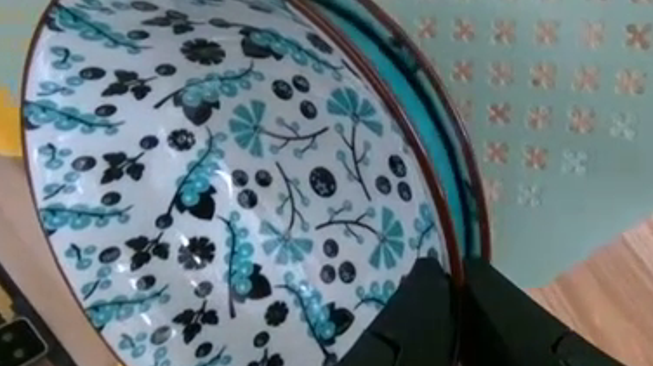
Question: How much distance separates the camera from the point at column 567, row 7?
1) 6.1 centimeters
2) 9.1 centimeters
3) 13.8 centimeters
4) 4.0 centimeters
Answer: 3) 13.8 centimeters

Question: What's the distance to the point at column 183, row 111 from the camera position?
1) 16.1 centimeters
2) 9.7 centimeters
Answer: 1) 16.1 centimeters

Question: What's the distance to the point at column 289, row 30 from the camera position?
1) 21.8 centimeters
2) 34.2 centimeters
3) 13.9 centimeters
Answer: 3) 13.9 centimeters

